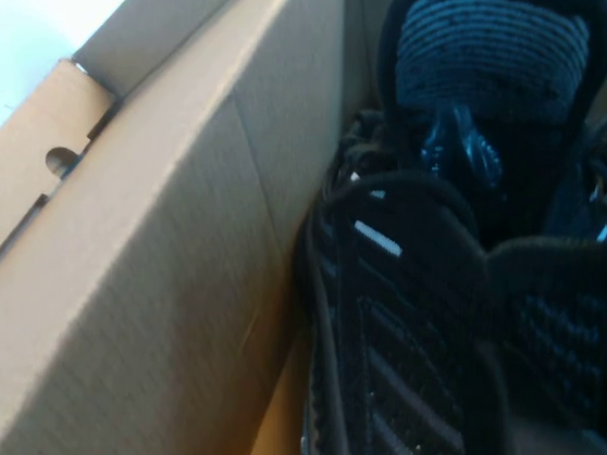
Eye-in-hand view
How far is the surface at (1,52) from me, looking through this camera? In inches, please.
It's 13.8 in away.
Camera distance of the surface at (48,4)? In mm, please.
That's 369 mm.
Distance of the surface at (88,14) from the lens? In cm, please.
Somewhere near 38.9 cm.
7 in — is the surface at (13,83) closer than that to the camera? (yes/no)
No.
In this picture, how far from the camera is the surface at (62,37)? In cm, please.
38.0 cm from the camera.
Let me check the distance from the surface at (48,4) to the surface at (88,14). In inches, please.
Just about 1.0 in.
